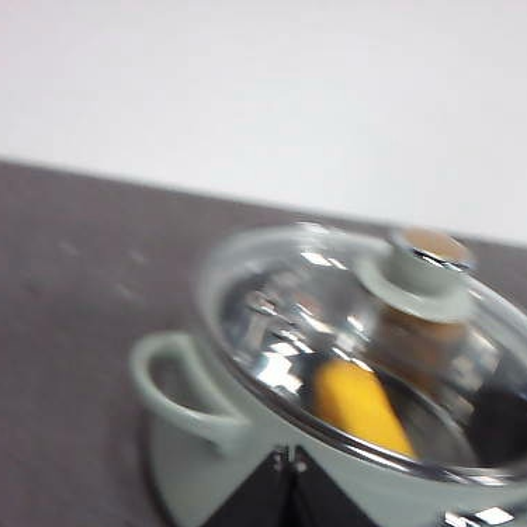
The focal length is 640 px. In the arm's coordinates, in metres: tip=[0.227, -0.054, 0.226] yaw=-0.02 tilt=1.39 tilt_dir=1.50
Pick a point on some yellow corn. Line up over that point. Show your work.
Yellow corn: at (361, 404)
Going straight down, the gripper lands: below the image
Gap right in the image ≈ 0.083 m
Gap up in the image ≈ 0.217 m
Image right, in the arm's axes = (cos(yaw), sin(yaw)) = (cos(-0.02), sin(-0.02)) = (1.000, -0.020)
Image up, in the arm's axes = (-sin(yaw), cos(yaw)) = (0.020, 1.000)
Move = gap right × image right + gap up × image up = 0.083 × (1.000, -0.020) + 0.217 × (0.020, 1.000) = (0.087, 0.215) m
New position = tip + move = (0.227, -0.054) + (0.087, 0.215) = (0.314, 0.161) m
Length of the move = √(0.087² + 0.215²) = 0.232 m
Lined up already (within 0.02 m)? 0.232 ≥ 0.02, so no
